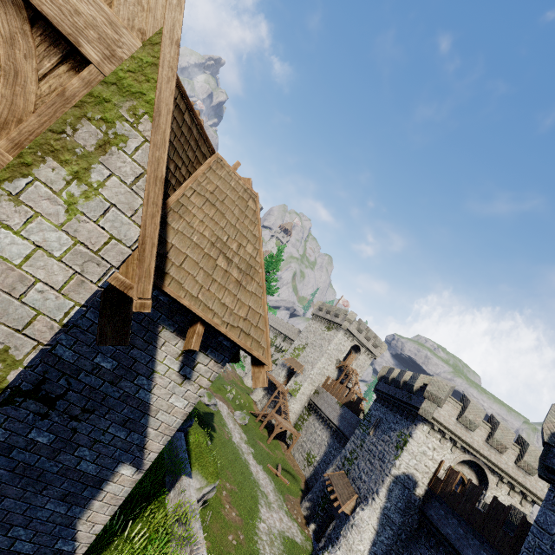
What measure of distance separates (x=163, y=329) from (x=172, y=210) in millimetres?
2294

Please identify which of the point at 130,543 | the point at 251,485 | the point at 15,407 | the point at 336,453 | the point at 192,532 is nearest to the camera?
the point at 15,407

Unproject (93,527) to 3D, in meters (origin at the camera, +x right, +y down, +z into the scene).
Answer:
(-3.41, 4.63, 5.14)

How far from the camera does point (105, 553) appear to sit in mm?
6641

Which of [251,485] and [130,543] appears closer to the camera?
[130,543]

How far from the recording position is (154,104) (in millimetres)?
2182

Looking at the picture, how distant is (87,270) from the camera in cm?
212

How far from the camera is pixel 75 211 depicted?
2.05m

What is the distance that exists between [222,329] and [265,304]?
51.3 inches

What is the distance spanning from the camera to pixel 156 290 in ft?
16.9

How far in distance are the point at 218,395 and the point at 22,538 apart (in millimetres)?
39940

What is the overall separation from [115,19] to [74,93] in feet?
2.08

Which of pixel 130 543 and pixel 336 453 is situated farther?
pixel 336 453

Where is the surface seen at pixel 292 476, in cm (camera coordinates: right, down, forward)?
(183, 2403, 3350)

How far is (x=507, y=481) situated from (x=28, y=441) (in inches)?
1183

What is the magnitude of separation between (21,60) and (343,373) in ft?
159

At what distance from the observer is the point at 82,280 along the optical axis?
2113 millimetres

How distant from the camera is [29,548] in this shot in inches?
187

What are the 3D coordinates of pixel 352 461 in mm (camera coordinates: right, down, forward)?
(7248, 17805, 26812)

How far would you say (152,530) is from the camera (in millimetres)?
8094

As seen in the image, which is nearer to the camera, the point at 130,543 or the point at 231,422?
the point at 130,543

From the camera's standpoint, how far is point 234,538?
18.0 metres

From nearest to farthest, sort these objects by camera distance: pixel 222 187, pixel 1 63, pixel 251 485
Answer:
pixel 1 63, pixel 222 187, pixel 251 485
